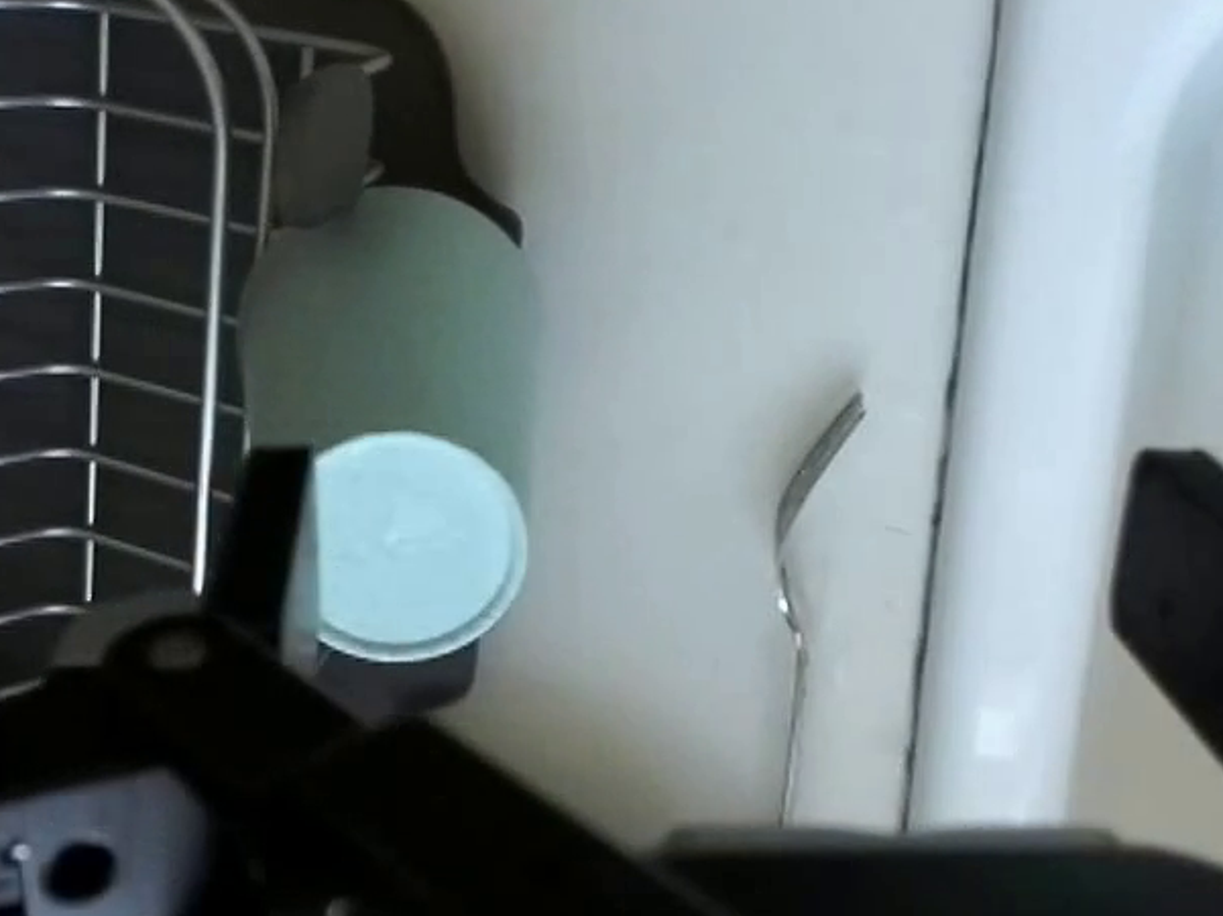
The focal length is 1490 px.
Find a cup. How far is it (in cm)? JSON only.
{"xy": [389, 300], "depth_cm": 35.3}
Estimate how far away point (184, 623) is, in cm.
11.9
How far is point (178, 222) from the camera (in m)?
0.488
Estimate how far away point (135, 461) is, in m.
0.529
